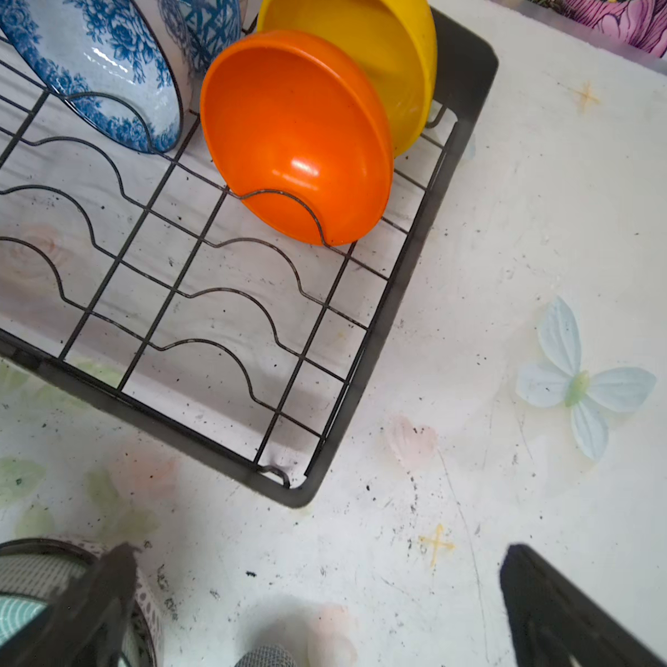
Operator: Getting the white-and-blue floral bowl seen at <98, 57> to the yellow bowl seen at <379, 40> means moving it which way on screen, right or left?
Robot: right
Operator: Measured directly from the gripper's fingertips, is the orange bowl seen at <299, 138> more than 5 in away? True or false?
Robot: True
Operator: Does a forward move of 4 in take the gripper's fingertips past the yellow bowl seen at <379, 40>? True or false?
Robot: False
